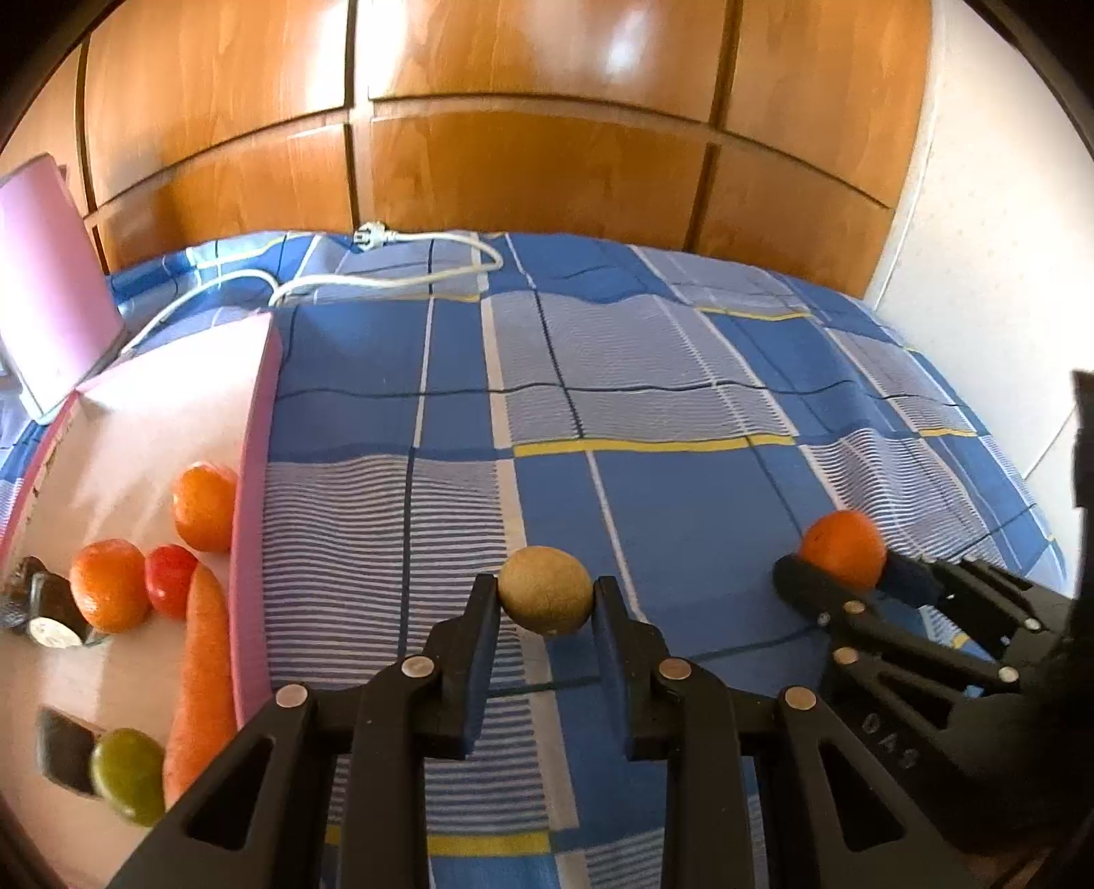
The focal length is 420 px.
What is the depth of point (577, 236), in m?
0.387
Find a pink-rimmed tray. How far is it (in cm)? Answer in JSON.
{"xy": [250, 479], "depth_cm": 13.6}
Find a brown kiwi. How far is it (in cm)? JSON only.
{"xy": [545, 590], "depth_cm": 10.9}
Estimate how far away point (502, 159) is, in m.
0.338
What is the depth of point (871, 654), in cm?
8.5
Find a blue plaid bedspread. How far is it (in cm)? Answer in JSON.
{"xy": [650, 411], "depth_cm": 21.8}
